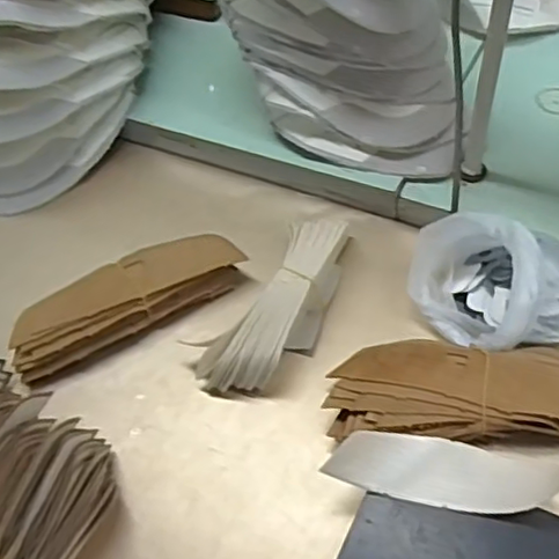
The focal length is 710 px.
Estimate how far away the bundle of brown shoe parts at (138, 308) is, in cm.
64.1
